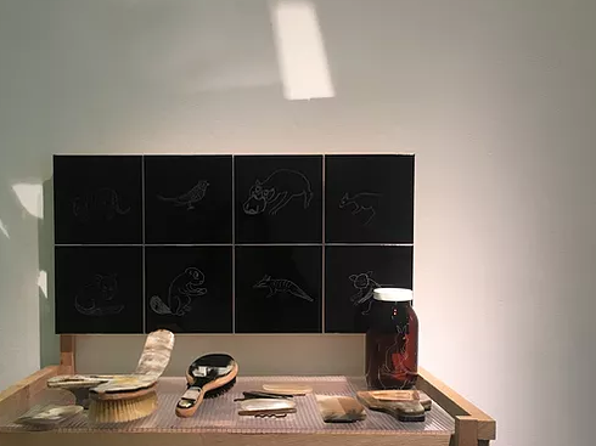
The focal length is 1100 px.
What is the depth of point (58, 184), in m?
1.775
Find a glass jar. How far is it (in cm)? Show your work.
Position in the image: (392, 340)
Edges: (391, 389), (393, 288)
Span in pixels = √((393 − 391)² + (389 − 288)²) = 101 px
Actual span ≈ 15.2 cm
Depth = focal length × actual span ÷ span in pixels = 1100 × 15.2 ÷ 101 = 165.5 cm
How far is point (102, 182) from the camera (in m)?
1.781
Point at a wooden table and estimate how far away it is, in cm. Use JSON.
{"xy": [225, 434], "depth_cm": 142.8}
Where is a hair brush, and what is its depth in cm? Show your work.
Position in the image: (206, 382)
Edges: (176, 413), (230, 356)
Span in pixels = √((230 − 176)² + (413 − 356)²) = 79 px
Actual span ≈ 11.5 cm
Depth = focal length × actual span ÷ span in pixels = 1100 × 11.5 ÷ 79 = 160.1 cm
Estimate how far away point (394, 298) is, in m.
1.644
